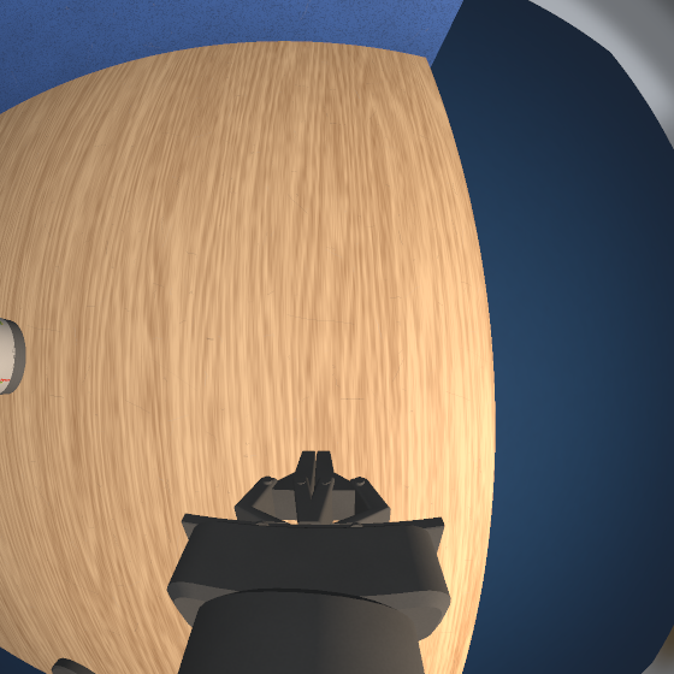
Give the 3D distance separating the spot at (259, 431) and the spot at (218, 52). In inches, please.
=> About 15.7 inches
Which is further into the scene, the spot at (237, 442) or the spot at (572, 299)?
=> The spot at (572, 299)
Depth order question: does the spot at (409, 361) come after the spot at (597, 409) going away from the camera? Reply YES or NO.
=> NO
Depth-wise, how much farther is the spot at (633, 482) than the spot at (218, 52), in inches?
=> About 33.1 inches
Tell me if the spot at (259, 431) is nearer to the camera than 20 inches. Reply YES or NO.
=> YES
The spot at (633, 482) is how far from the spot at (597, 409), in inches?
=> About 25.8 inches
